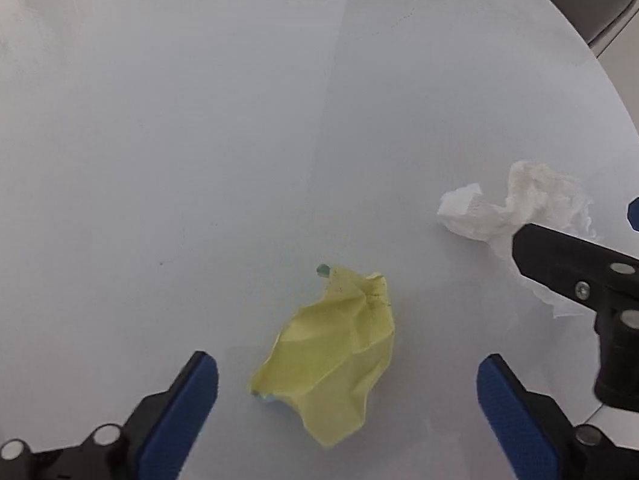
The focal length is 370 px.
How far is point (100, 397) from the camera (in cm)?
11.6
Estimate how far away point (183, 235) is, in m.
0.14
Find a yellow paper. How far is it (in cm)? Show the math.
Position in the image: (327, 358)
Edge pixels: (289, 321), (378, 377)
Span in pixels = √((378 − 289)² + (377 − 321)²) = 105 px
Actual span ≈ 3.6 cm
Depth = focal length × actual span / span in pixels = 370 × 3.6 / 105 = 12.7 cm
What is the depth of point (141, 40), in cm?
17.0
